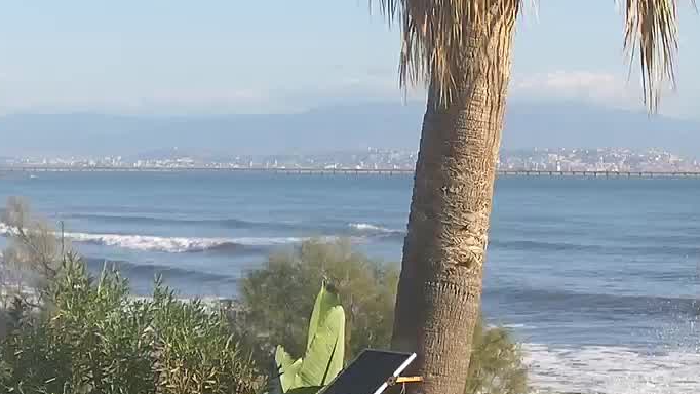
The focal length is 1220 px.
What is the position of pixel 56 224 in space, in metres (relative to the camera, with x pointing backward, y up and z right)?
(-50.95, -1.14, -12.25)

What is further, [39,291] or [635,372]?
[635,372]

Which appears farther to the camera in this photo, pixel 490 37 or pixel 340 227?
pixel 340 227

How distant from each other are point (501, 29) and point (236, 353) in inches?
93.6

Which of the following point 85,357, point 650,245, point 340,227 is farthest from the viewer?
point 340,227

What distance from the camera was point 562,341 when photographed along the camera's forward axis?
104 feet

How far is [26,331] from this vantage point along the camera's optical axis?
5.99 metres

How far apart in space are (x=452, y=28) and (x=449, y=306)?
1.02 meters

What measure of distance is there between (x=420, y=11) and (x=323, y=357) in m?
2.93

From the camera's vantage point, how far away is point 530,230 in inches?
2286

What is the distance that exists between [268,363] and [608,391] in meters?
13.8

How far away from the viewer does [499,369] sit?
1679 centimetres

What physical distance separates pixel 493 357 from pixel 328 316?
10.3 m

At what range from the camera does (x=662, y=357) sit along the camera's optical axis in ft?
97.1

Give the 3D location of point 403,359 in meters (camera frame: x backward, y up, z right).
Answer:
(-4.36, -0.58, 0.19)

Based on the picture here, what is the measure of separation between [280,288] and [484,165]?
42.4 feet

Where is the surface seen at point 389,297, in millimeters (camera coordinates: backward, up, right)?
(-17180, -1410, 556)

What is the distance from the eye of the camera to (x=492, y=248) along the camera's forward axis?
51440 millimetres

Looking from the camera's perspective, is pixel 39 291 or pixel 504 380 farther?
pixel 504 380

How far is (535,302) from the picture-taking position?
37122 mm

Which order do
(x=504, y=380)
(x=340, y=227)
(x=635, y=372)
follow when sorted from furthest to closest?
(x=340, y=227) → (x=635, y=372) → (x=504, y=380)

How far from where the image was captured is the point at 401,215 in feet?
229

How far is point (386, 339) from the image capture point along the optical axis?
16.4 metres
